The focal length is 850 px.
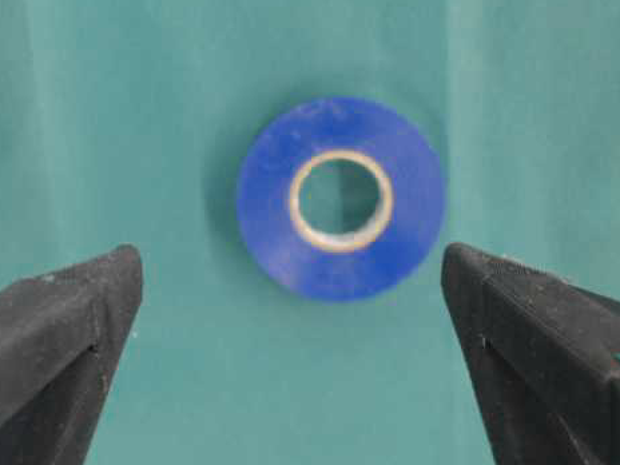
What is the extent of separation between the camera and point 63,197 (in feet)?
1.059

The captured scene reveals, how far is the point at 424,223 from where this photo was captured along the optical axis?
1.022 feet

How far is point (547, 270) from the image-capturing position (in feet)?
1.096

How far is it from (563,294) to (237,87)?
0.688 ft

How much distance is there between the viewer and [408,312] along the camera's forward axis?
335mm

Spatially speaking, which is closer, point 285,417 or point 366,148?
point 366,148

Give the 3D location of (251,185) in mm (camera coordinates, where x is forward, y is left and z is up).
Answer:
(308, 21, 17)

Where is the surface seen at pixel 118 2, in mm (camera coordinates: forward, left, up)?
(312, 71, 85)

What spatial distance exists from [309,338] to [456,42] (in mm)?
126

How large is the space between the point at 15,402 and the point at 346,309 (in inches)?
9.17

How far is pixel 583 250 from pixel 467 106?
0.238 ft

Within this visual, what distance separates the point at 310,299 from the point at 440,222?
60 millimetres

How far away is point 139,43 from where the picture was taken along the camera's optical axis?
31.5 centimetres

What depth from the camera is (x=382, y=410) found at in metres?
0.340

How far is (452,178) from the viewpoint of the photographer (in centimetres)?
32.7

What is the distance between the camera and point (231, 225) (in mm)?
327

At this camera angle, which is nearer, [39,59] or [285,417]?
[39,59]

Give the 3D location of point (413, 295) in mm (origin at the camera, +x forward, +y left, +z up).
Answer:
(334, -40, -25)

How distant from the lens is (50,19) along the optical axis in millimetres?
312

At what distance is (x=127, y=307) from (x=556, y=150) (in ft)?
0.706

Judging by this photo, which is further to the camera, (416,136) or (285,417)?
(285,417)
